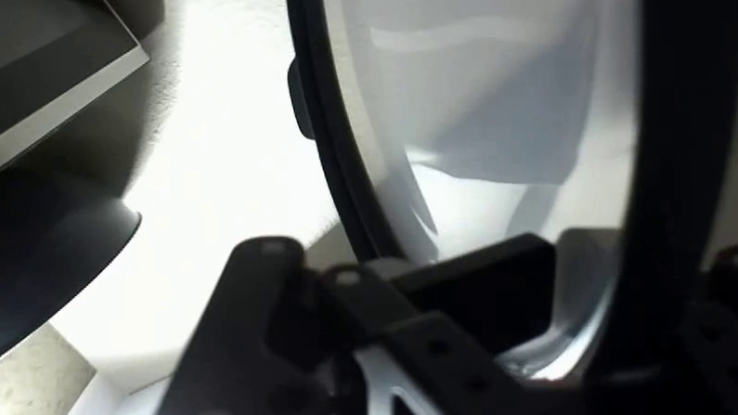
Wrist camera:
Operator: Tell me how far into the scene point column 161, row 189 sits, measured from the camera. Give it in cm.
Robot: about 75.9 cm
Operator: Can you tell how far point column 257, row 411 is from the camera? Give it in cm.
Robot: about 9.1 cm
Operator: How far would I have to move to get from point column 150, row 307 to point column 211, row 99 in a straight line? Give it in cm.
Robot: about 31.6 cm
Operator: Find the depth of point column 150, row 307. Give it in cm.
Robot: about 87.0 cm
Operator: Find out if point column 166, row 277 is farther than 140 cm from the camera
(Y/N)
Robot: N
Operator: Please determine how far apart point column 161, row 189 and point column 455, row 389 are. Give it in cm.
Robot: about 71.3 cm
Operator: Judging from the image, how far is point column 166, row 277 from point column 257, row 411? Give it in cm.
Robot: about 78.3 cm
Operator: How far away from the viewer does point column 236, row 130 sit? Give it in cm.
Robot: about 70.6 cm
